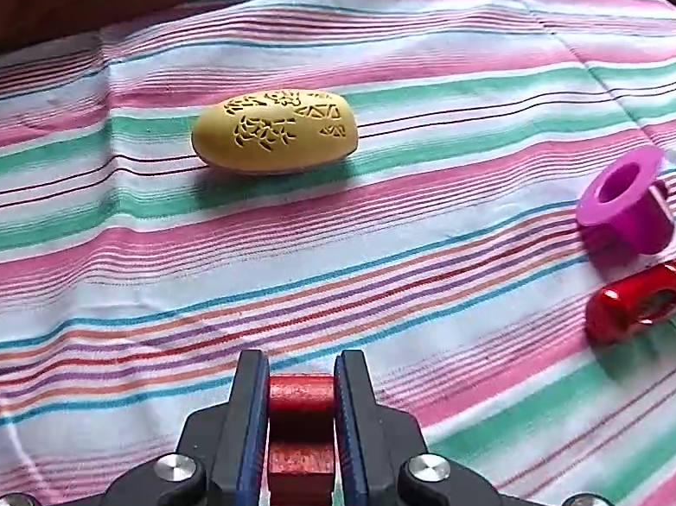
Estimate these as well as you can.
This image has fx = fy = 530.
Question: Distance of the striped bedspread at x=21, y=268 from the lens (centimetres)?
Answer: 19.1

Question: length the yellow textured oval toy please
In centimetres, please.
Answer: 7.3

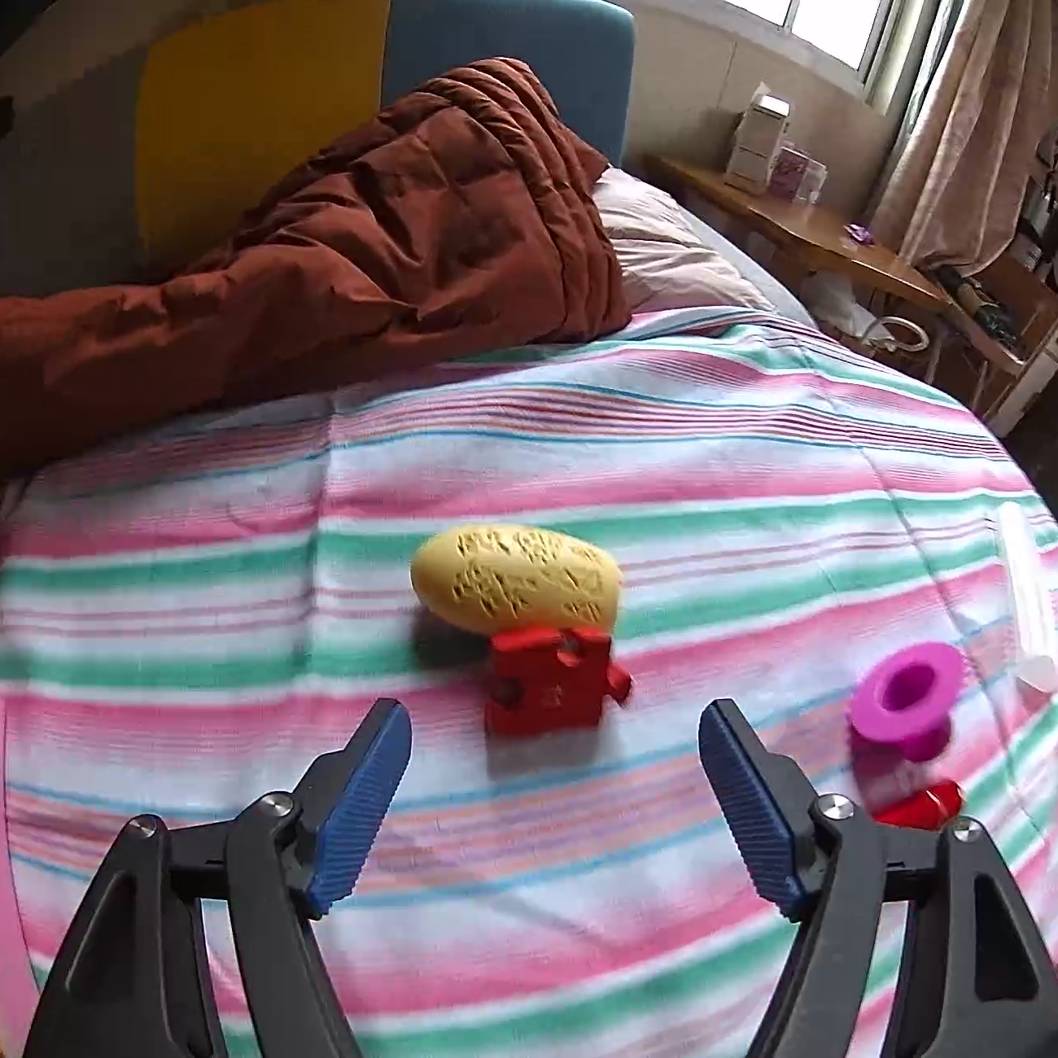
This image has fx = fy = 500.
Question: Distance of the yellow textured oval toy from the lens (centimetres)?
Answer: 16.4

